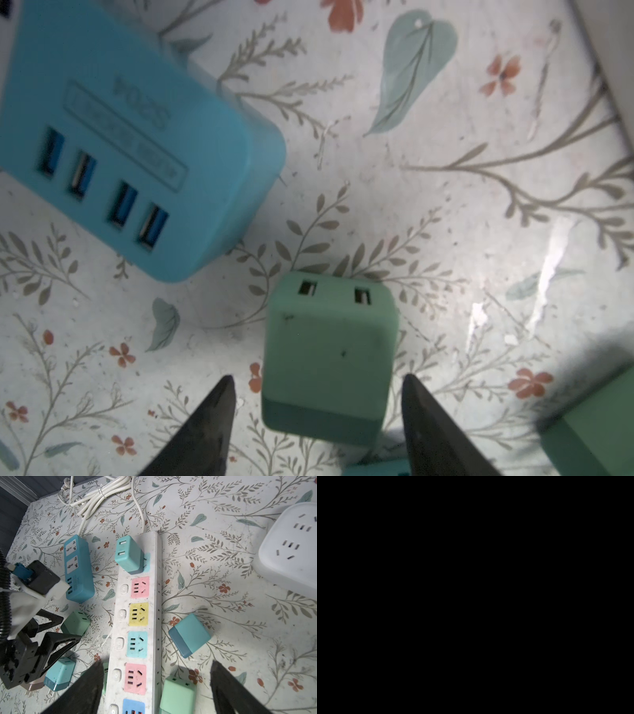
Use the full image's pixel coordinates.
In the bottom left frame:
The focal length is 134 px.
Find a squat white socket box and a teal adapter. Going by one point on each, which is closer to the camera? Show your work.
Squat white socket box: at (307, 549), depth ≈ 15.4 cm
Teal adapter: at (127, 555), depth ≈ 19.2 cm
Compare the depths: 15.4 < 19.2
Closer to the camera: squat white socket box
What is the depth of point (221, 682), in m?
0.08
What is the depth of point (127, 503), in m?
0.34
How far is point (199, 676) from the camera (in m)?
0.19
